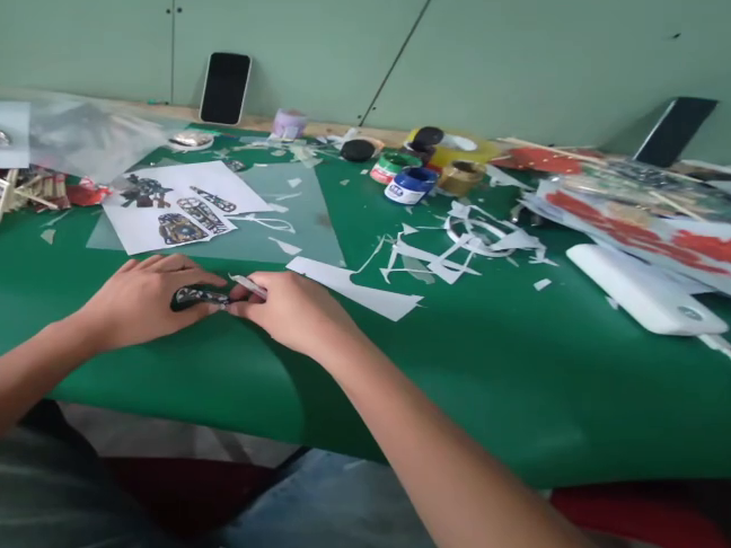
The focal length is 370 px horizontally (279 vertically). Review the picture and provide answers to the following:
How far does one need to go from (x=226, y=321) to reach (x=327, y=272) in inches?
5.64

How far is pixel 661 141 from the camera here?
3.266ft

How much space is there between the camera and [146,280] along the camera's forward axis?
10.80 inches

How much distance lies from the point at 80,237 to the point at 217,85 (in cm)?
48.4

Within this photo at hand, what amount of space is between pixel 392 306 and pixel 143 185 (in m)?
0.37

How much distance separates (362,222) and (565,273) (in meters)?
0.26

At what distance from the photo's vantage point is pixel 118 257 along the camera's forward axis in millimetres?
331

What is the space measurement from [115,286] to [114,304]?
0.086 feet

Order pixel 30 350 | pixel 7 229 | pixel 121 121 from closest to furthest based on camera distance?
pixel 30 350
pixel 7 229
pixel 121 121

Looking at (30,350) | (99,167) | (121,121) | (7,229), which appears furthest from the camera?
(121,121)

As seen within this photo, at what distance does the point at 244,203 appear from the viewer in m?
0.47

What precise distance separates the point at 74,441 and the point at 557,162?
0.96 metres

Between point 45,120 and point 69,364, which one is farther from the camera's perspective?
point 45,120

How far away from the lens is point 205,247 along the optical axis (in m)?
0.39

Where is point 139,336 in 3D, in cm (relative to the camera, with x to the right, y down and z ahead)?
(-17.0, 7.0, 25.8)

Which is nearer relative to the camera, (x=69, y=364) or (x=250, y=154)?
(x=69, y=364)

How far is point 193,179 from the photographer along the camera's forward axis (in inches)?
18.45

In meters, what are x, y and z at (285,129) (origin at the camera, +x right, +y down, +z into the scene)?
(-0.124, -0.336, 0.622)

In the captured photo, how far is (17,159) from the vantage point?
34.3 cm

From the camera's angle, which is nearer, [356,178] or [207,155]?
[207,155]

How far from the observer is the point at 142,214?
0.39 m

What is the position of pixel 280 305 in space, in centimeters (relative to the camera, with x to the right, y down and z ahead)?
(-6.3, 3.4, 29.8)

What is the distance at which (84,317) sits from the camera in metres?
0.23
